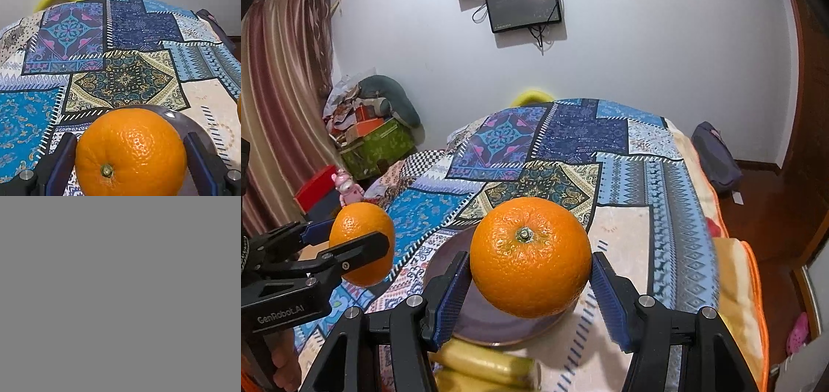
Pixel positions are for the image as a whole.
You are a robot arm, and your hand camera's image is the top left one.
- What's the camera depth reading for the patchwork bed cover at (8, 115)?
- 34 cm
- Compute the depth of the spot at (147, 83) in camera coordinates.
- 40 cm
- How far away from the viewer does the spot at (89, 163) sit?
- 10 cm
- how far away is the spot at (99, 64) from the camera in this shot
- 45 cm
